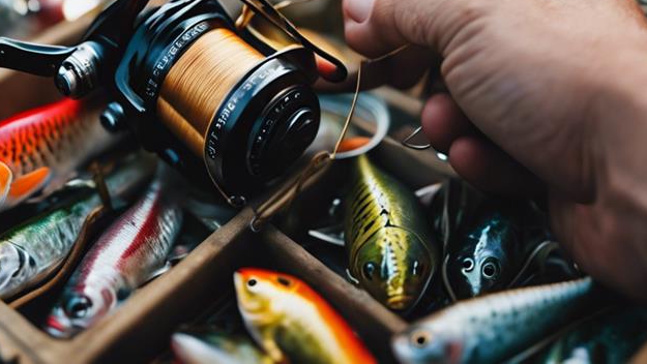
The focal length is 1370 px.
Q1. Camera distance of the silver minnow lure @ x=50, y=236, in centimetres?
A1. 38.9

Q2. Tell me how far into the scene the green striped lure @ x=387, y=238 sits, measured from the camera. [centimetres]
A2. 37.9

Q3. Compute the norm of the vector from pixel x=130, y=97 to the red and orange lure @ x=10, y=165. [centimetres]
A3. 4.3

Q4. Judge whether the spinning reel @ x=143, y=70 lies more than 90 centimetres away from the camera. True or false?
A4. false

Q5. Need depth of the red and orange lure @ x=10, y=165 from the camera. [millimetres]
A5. 396

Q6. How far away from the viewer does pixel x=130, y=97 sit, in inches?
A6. 15.1

